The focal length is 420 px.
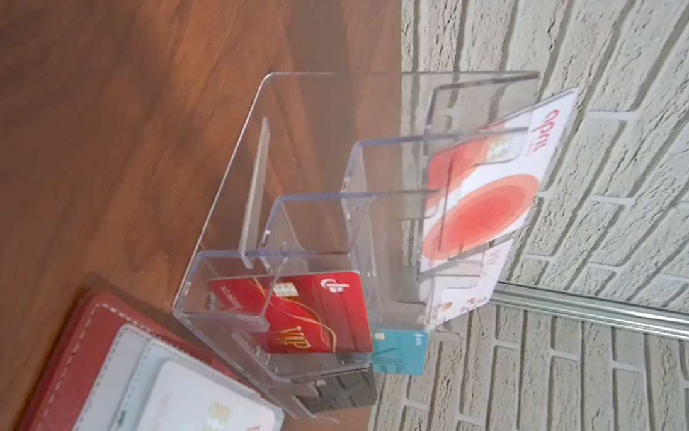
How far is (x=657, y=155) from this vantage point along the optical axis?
62.0cm

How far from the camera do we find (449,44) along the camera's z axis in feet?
1.752

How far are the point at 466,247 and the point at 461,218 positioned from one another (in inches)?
1.24

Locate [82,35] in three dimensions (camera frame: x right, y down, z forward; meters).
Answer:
(-0.058, -0.038, 0.086)

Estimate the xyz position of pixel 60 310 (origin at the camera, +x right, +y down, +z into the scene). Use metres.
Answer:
(-0.066, 0.020, 0.086)

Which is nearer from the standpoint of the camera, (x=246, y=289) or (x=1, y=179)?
(x=1, y=179)

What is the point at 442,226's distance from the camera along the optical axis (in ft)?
0.682

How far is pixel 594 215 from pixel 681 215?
92 millimetres

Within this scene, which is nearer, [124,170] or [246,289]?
[124,170]

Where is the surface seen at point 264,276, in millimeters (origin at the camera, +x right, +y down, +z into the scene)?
(-28, 20, 143)

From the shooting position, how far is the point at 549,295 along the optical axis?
0.913 meters

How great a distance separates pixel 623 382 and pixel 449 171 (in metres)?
0.848

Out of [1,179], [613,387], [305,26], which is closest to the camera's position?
[1,179]

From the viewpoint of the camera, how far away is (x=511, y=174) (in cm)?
20.2

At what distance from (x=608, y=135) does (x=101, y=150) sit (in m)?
0.637

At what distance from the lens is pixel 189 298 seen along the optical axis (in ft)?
0.451

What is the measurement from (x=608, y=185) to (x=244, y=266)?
65.7 centimetres

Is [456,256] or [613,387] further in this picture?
[613,387]

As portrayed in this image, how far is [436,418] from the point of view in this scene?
2.703ft

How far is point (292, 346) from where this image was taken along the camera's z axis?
0.205 m

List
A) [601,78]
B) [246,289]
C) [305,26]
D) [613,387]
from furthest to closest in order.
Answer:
[613,387], [601,78], [305,26], [246,289]

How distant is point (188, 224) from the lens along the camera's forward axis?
135mm
